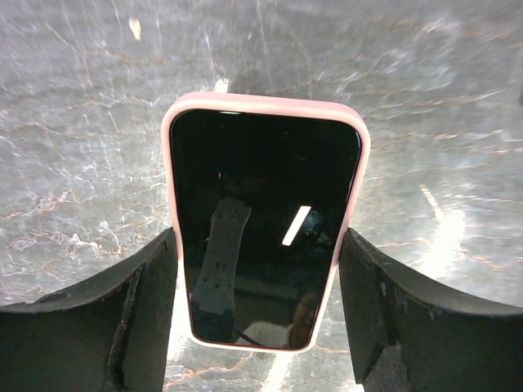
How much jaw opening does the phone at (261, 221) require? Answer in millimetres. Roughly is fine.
75
